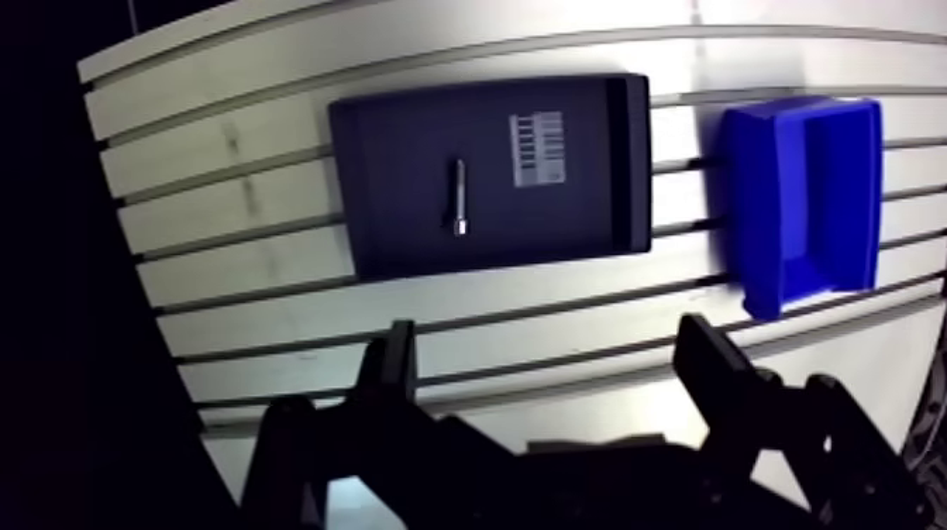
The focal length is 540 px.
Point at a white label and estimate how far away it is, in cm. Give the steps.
Pixel: (536, 147)
Edges: (536, 113), (540, 185)
Span in the image = √((540 − 536)² + (185 − 113)²) = 72 px
Physical span ≈ 5.0 cm
Distance from the camera = focal length × physical span / span in the image = 540 × 5.0 / 72 = 37.5 cm
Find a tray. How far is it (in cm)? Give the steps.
Pixel: (407, 183)
Edges: (340, 190), (650, 158)
Span in the image = √((650 − 340)² + (190 − 158)²) = 312 px
Physical span ≈ 20.8 cm
Distance from the camera = focal length × physical span / span in the image = 540 × 20.8 / 312 = 36.0 cm
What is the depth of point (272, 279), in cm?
40.5
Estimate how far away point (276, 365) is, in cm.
43.6
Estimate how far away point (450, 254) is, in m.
0.393
